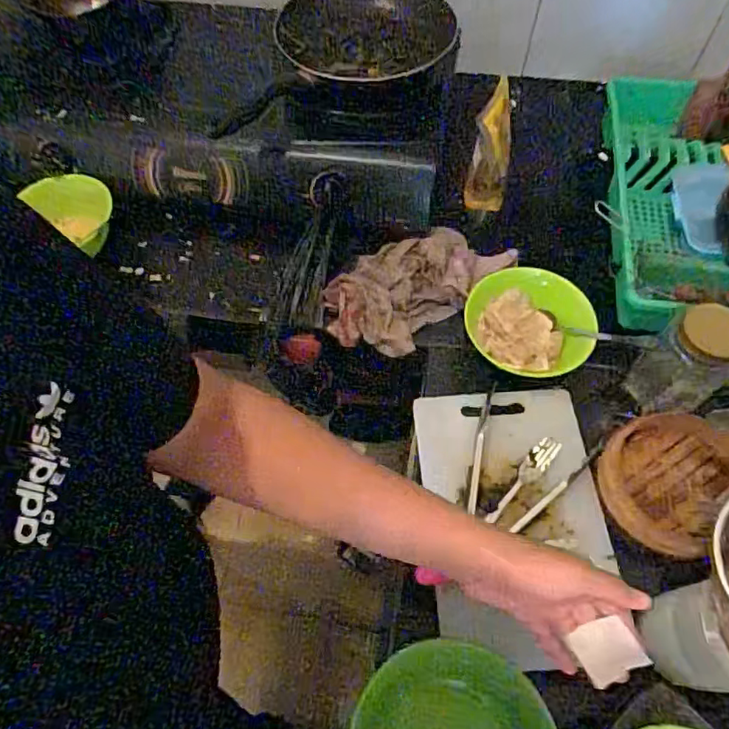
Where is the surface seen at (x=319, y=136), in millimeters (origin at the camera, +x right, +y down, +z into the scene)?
(-61, -311, 740)

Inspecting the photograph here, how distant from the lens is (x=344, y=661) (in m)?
0.488

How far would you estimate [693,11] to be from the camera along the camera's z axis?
858mm

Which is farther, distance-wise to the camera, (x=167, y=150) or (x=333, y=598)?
(x=167, y=150)

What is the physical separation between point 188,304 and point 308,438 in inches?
15.50

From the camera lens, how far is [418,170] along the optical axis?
0.744 m

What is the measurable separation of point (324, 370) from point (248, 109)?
1.189ft

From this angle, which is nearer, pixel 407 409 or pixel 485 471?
pixel 485 471

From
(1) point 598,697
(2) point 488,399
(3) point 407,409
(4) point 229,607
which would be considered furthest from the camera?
(3) point 407,409

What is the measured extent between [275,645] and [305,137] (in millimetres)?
612

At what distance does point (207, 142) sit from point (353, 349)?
13.85 inches

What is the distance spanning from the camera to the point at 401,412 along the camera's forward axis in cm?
75.1

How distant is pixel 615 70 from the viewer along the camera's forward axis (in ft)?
3.210

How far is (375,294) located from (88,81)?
1.540 feet

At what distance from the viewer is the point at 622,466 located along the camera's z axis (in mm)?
625

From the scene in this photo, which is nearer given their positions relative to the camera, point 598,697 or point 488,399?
point 598,697

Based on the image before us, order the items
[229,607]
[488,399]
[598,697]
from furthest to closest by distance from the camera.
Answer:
1. [488,399]
2. [598,697]
3. [229,607]

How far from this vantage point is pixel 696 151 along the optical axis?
79.8 cm

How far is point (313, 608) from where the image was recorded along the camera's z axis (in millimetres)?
493

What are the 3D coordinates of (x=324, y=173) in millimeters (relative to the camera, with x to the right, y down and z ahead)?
(-57, -269, 767)

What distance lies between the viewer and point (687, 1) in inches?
33.26

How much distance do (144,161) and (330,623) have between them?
0.665 metres

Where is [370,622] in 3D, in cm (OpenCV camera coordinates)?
(0.5, 22.8, 49.5)
